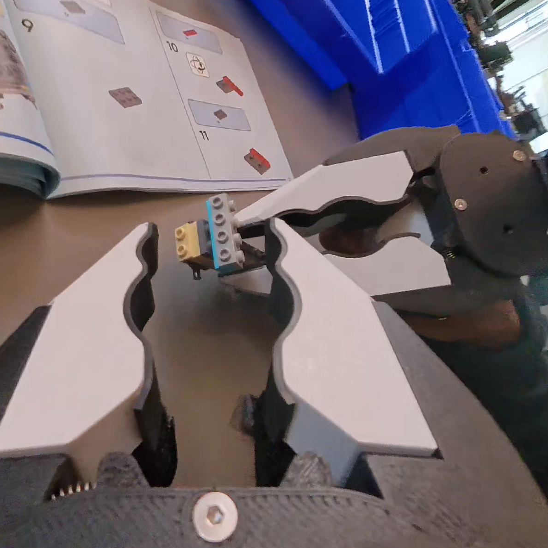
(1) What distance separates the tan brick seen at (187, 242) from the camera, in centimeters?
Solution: It's 15.2 cm away.
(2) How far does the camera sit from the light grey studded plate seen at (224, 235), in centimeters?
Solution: Estimated at 14.8 cm.
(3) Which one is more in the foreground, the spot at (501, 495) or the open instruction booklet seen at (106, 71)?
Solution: That would be the spot at (501, 495).
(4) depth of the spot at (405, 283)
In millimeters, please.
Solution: Depth: 176 mm.
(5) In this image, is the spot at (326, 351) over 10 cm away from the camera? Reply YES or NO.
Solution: NO
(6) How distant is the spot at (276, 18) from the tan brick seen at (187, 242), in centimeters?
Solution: 28.4 cm or so.
